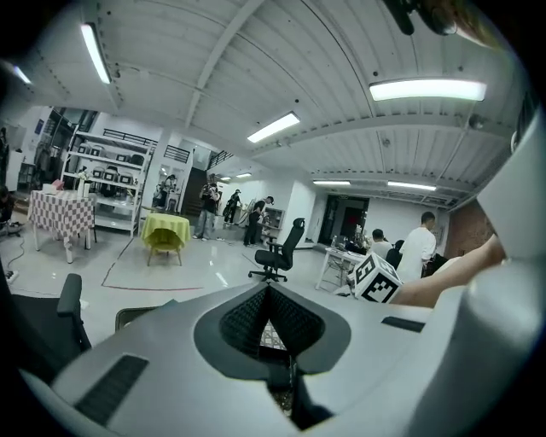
| the point at (x=182, y=265) camera depth (m) | 1.72 |
| the point at (x=173, y=201) distance to camera (m) | 4.39 |
| the point at (x=337, y=145) z distance from camera (m) | 2.37 |
